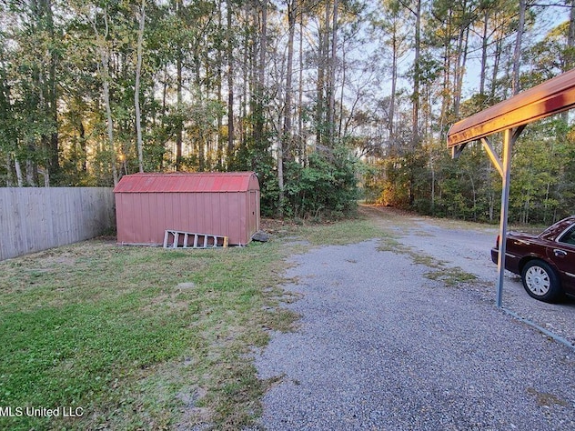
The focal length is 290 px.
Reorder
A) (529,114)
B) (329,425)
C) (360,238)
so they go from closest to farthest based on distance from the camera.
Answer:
1. (329,425)
2. (529,114)
3. (360,238)

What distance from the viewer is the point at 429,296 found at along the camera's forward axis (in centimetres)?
399

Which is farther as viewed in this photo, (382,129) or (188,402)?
(382,129)

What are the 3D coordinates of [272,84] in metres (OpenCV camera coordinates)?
(-0.61, -5.34, 11.83)

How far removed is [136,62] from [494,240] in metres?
13.6

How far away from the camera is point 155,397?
201cm

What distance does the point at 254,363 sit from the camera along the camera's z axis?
244 centimetres

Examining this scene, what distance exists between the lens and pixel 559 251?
362 centimetres

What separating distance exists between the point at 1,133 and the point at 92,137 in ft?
9.17

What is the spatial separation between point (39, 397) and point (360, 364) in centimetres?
234

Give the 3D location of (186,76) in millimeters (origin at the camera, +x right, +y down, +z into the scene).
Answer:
(-5109, -6983, 14649)

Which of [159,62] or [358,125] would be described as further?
[358,125]

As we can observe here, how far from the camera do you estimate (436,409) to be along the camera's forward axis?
192cm

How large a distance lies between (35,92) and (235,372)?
1403 cm

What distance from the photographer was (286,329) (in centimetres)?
303

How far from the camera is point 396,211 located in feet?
63.0

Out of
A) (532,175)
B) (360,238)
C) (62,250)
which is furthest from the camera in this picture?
(532,175)

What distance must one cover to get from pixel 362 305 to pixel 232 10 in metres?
15.8

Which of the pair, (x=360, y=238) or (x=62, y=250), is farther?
(x=360, y=238)

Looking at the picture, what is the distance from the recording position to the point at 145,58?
1105 cm

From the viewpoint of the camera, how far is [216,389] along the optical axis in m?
2.09

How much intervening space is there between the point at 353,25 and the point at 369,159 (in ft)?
26.2

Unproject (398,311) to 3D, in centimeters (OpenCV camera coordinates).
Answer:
(134, 115, 351)
